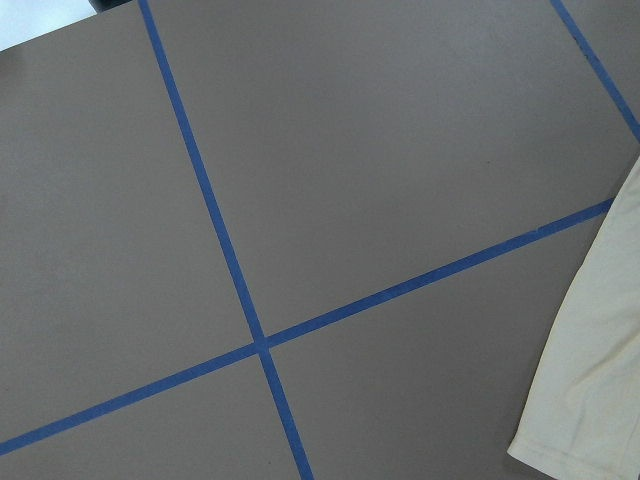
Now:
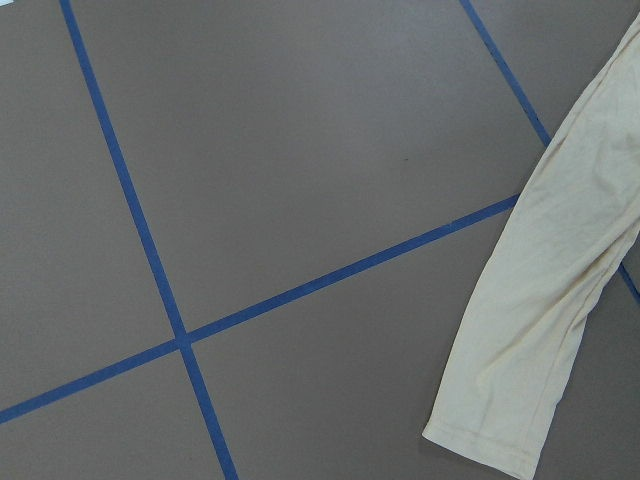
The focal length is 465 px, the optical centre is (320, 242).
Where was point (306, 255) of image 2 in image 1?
[384, 261]
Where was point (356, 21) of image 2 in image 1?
[434, 18]
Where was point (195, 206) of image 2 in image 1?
[272, 211]
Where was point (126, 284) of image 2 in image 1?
[206, 288]
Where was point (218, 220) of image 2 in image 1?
[295, 225]
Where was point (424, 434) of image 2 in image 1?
[509, 452]
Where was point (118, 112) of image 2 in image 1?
[197, 118]
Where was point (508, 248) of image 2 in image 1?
[601, 256]
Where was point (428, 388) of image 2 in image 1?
[513, 403]
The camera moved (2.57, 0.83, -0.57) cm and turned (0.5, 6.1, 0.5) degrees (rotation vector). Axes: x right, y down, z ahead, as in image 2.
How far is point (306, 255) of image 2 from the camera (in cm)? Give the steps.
Same point in image 1: (384, 261)
Lens distortion: small
With the camera's turn undone = (384, 261) rotated by (-0.5, -6.1, -0.5) degrees = (334, 265)
Parallax in x = 334 - 306 = 28 px
Pixels from centre = 334 - 320 = 14 px
Depth = (focal length × move right - pixels from centre × move ahead) / parallax = (465 × 2.57 - 14 × (-0.57)) / 28 = (1195.05 - (-7.98)) / 28 = 1203.03 / 28 = 43.0 cm
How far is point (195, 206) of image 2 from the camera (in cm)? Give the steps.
Same point in image 1: (272, 211)
Lens distortion: small
With the camera's turn undone = (272, 211) rotated by (-0.5, -6.1, -0.5) degrees = (221, 215)
Parallax in x = 221 - 195 = 26 px
Pixels from centre = 221 - 320 = -99 px
Depth = (focal length × move right - pixels from centre × move ahead) / parallax = (465 × 2.57 - (-99) × (-0.57)) / 26 = (1195.05 - 56.43) / 26 = 1138.62 / 26 = 43.8 cm
